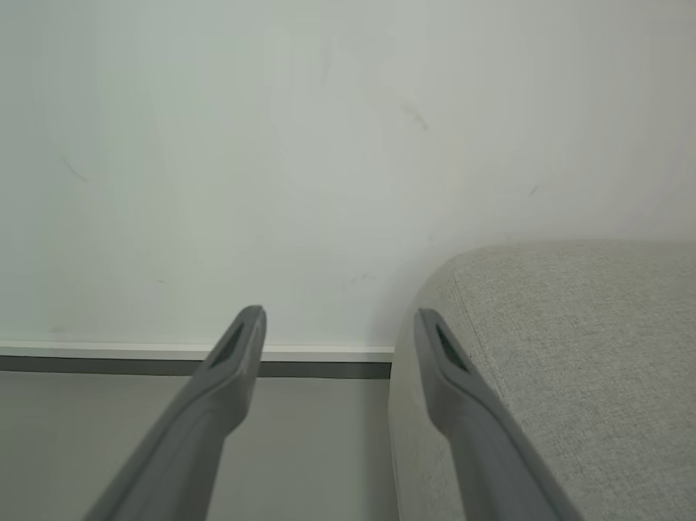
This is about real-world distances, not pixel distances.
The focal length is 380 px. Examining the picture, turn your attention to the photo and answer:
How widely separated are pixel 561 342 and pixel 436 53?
0.33 meters

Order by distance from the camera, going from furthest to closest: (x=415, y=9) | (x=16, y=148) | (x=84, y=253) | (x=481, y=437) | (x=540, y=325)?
(x=84, y=253) > (x=16, y=148) > (x=415, y=9) > (x=540, y=325) > (x=481, y=437)

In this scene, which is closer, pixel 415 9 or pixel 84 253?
pixel 415 9

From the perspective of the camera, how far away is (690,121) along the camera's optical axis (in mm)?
448

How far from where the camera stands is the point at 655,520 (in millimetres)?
148

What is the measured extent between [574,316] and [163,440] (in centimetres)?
27.2

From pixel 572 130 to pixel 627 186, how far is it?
116 mm

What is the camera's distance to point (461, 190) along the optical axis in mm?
490

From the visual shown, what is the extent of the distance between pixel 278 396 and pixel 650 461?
530 millimetres

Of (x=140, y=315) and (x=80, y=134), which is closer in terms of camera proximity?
(x=80, y=134)

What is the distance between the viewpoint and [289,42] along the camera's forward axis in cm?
40.9

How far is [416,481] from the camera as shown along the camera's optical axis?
27.5 centimetres

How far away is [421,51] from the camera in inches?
16.32

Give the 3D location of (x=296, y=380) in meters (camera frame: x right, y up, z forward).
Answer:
(-0.092, -0.209, 0.640)

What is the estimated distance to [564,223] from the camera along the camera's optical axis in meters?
0.51

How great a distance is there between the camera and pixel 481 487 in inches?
2.41

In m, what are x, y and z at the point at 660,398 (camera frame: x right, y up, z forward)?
(0.168, -0.074, 0.193)
